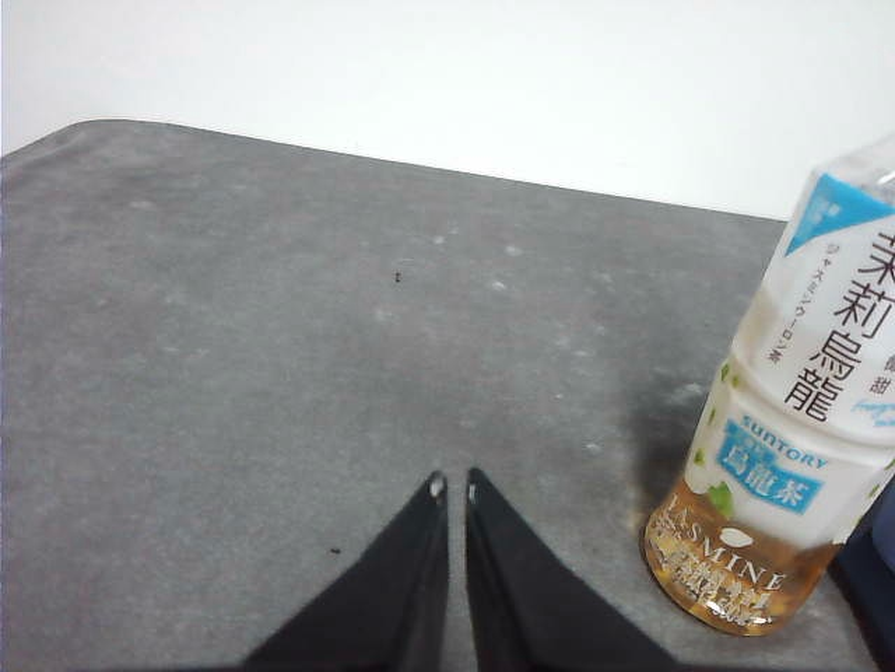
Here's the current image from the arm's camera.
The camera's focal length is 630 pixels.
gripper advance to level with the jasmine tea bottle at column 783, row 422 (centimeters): 8
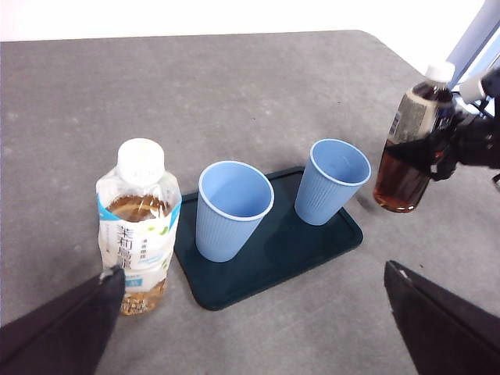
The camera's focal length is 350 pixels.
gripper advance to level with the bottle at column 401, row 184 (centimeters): 38
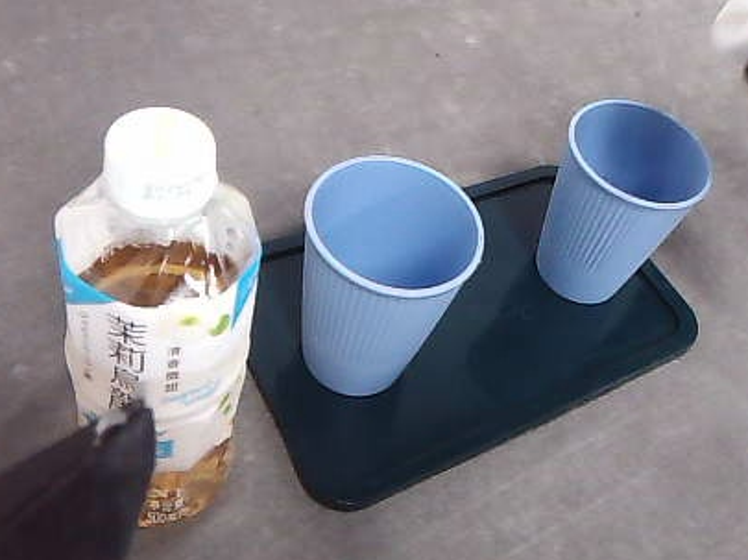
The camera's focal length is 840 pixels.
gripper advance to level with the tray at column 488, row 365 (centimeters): 32
